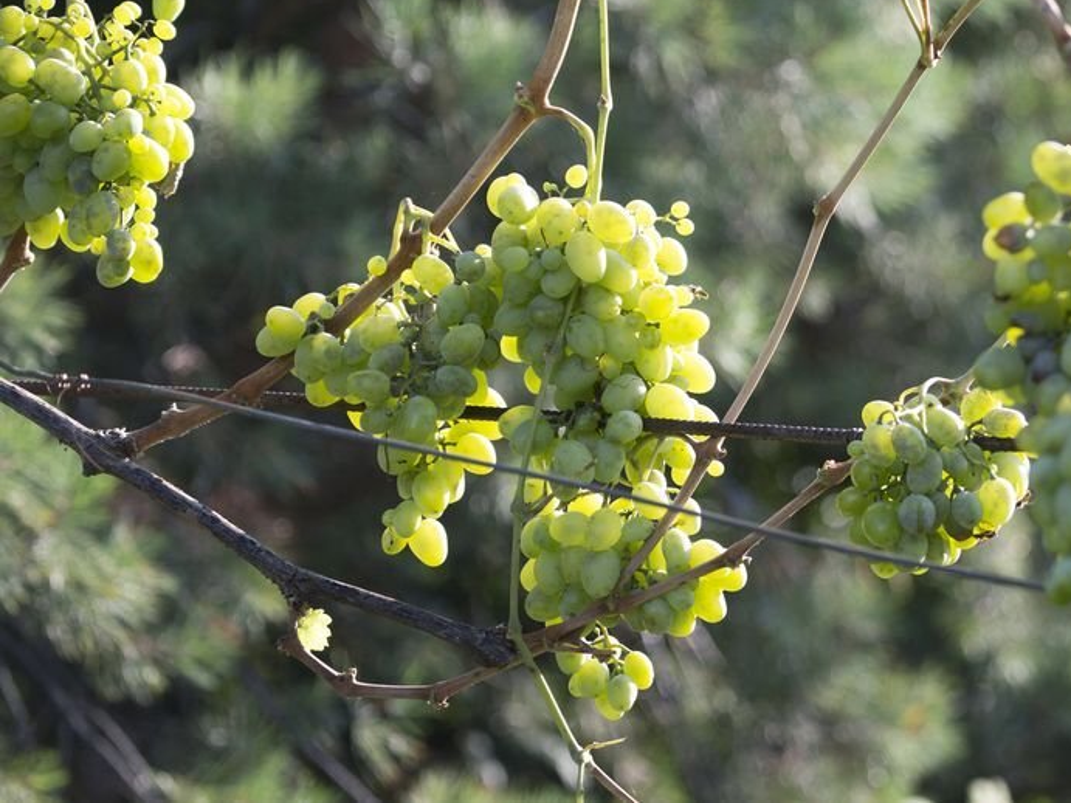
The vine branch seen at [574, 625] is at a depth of 103.3cm.
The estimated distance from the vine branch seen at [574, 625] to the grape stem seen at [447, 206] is 18.2cm.
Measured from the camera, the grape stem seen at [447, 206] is 108.2cm away.
